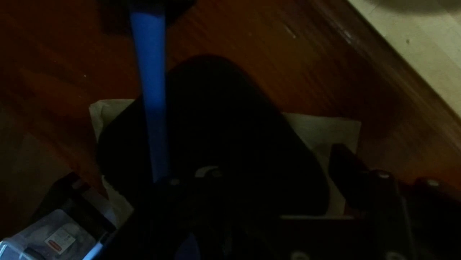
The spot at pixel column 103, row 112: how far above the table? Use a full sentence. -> Relative to the table, the height of the spot at pixel column 103, row 112 is 0.0 in.
